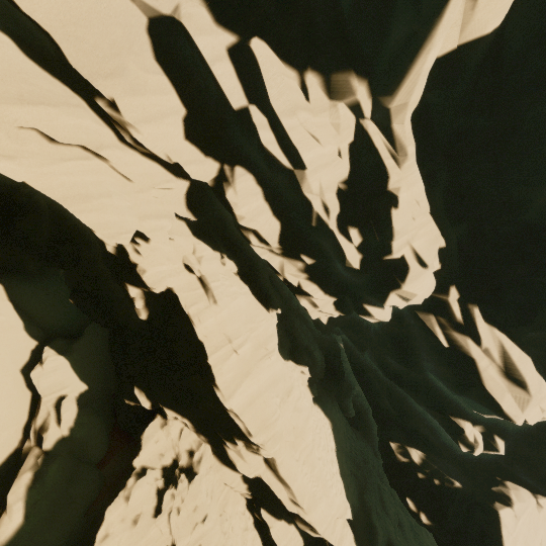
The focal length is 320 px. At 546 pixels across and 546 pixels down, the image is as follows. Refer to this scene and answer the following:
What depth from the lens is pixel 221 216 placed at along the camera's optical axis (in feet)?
48.7

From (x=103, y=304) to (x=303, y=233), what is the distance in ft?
31.7

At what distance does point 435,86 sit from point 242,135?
659 cm

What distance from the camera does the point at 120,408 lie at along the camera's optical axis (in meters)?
15.8

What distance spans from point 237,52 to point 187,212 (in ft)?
17.7

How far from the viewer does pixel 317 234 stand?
1267 centimetres

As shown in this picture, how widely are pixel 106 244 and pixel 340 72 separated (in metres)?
9.20

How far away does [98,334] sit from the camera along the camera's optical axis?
750 inches

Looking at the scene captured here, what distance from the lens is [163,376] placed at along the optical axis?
1471 centimetres

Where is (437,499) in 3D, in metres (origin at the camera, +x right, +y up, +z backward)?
(8.87, -12.34, -17.70)

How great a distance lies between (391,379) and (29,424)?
750 inches

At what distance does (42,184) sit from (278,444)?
12.7 meters

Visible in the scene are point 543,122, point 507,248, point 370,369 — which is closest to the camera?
point 543,122

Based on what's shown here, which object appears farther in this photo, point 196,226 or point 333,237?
point 196,226

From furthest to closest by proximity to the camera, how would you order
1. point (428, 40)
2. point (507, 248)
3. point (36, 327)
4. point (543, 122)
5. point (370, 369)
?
point (370, 369), point (36, 327), point (507, 248), point (543, 122), point (428, 40)

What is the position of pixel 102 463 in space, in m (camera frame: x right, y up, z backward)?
(-7.76, -8.67, -14.20)

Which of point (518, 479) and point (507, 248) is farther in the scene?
point (518, 479)

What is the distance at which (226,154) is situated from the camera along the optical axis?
1121cm

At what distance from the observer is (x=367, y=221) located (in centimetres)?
1130

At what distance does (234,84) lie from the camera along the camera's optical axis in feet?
29.8

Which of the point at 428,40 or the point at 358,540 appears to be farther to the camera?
the point at 358,540

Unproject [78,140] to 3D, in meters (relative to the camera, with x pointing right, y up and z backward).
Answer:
(-5.05, 3.43, -8.24)

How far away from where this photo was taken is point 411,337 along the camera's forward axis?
56.1ft
